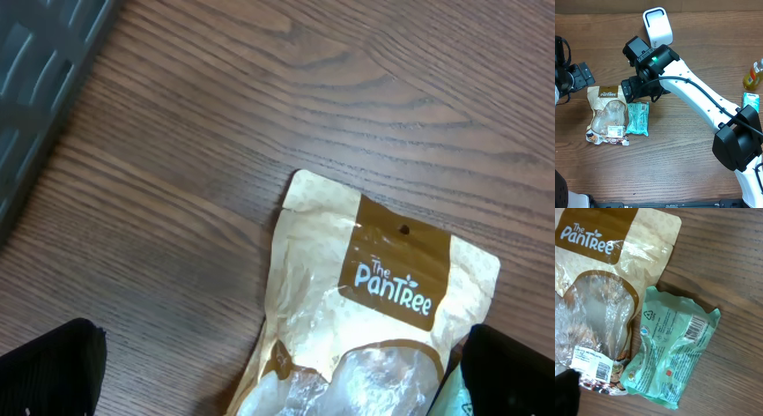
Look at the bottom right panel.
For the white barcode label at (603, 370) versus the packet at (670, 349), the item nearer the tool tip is the packet.
